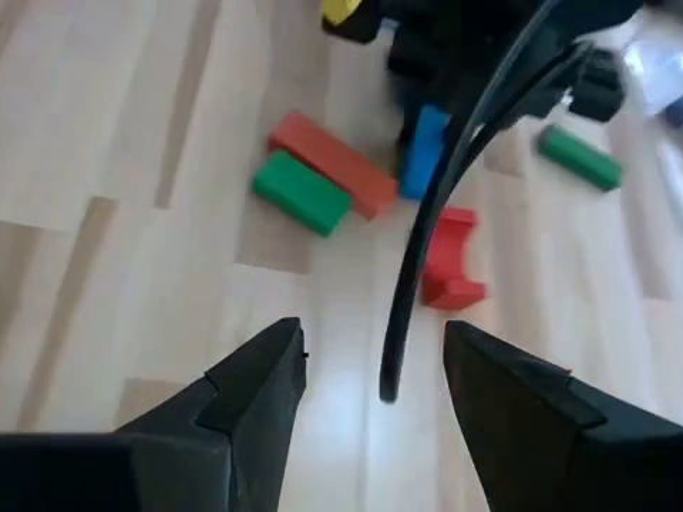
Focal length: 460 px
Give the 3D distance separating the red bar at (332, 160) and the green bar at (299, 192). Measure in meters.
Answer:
0.035 m.
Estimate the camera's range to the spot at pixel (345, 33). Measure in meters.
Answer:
0.260 m.
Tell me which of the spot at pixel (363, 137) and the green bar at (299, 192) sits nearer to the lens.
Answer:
The green bar at (299, 192).
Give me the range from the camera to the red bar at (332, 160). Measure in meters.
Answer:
0.308 m.
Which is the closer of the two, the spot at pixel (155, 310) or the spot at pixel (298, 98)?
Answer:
The spot at pixel (155, 310).
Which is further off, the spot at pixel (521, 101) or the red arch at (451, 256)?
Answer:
The red arch at (451, 256).
